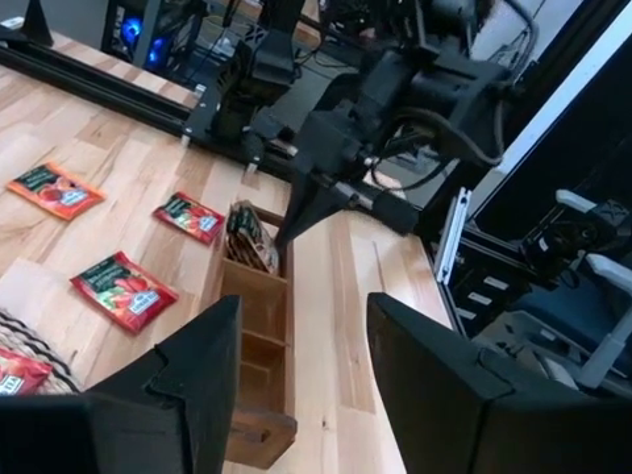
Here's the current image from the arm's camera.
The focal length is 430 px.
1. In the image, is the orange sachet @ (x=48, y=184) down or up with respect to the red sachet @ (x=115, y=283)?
Up
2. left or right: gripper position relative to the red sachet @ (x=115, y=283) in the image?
Right
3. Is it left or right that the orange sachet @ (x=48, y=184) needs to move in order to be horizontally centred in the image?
Right
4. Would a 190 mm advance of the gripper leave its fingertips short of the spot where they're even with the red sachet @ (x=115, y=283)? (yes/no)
Yes
